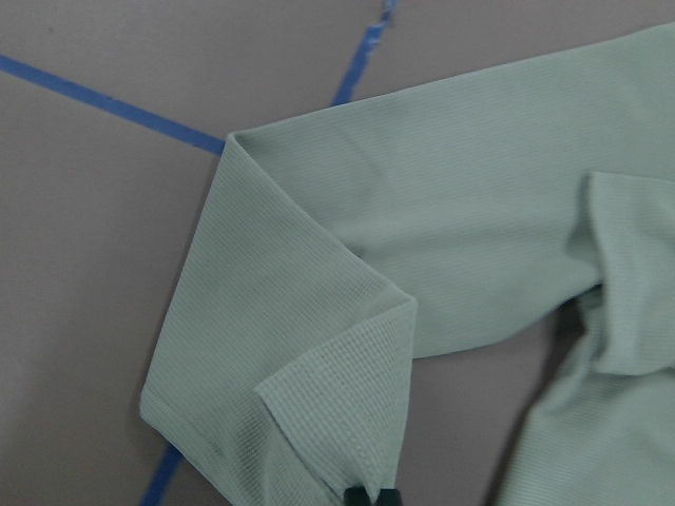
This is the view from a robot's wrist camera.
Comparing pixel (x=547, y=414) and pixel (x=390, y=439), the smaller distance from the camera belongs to pixel (x=390, y=439).
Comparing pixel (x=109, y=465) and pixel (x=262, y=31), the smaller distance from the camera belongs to pixel (x=109, y=465).
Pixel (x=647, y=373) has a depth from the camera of 26.5 cm.
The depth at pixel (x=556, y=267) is 28.1 cm.
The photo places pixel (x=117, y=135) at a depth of 29.7 cm.
